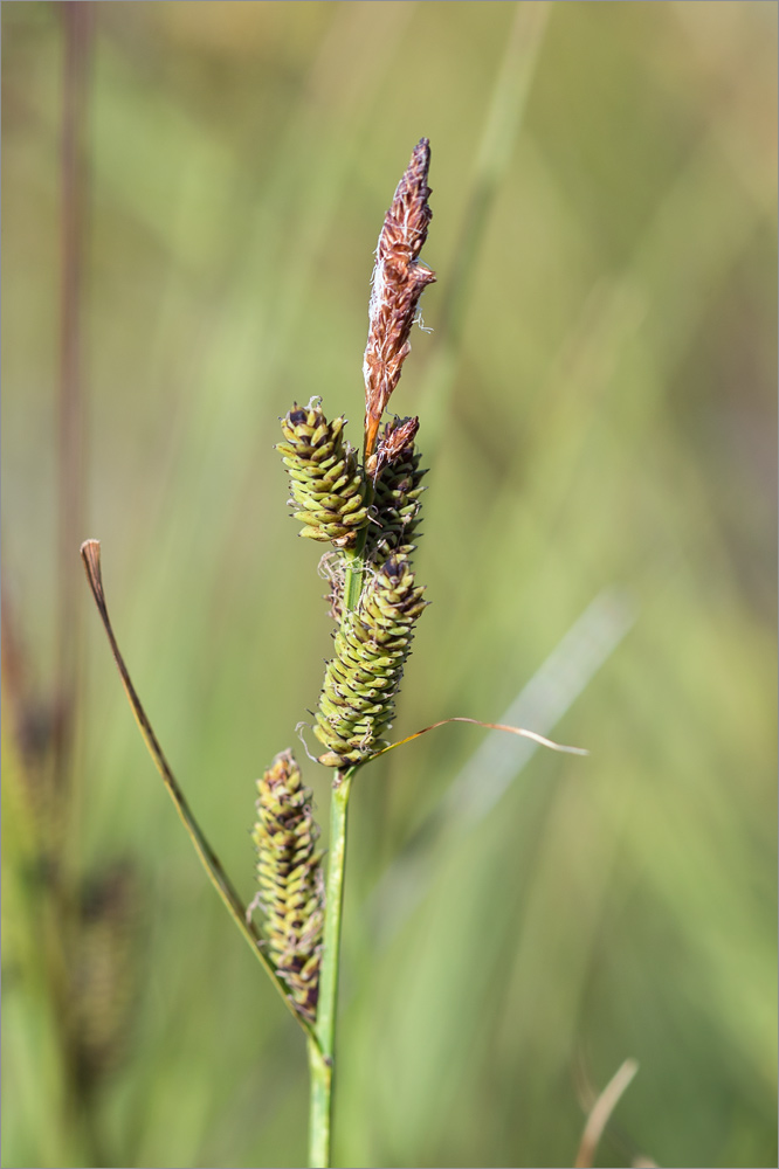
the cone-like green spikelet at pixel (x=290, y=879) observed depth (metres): 0.096
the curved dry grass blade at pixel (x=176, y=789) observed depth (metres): 0.099
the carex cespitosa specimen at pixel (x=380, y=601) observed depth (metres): 0.080
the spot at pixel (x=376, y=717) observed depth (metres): 0.085
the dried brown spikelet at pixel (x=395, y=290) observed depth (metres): 0.079
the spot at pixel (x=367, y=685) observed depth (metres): 0.083
